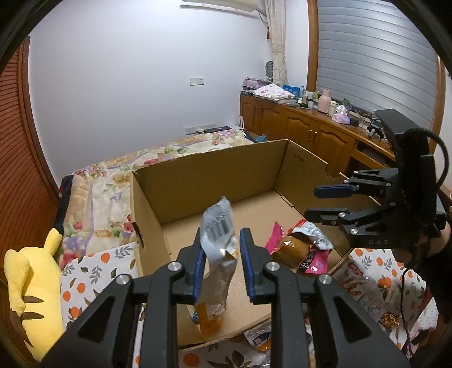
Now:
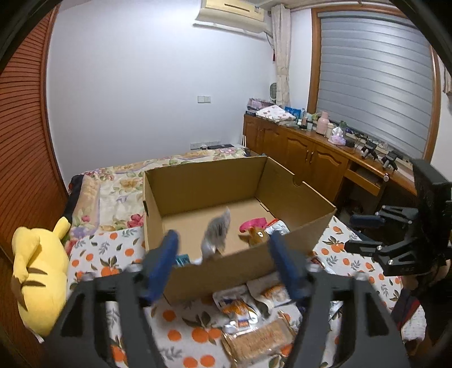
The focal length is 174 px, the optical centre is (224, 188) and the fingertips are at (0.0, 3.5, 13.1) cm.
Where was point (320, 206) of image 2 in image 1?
[359, 200]
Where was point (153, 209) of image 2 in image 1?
[148, 220]
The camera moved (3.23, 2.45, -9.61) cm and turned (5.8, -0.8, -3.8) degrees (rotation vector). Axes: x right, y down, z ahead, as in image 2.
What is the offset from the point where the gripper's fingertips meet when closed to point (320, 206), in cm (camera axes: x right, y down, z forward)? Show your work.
In image 1: (359, 200)
Lens distortion: too large to triangulate
Depth ~ 29.9 cm
Right of the camera ~ 18.4 cm
Down from the camera ~ 3.6 cm
Offset = (right, down, depth) - fingertips = (18.4, 3.6, 29.9) - (0.0, 3.5, 13.1) = (18.4, 0.1, 16.8) cm
Would the fingertips close on that exact spot? no
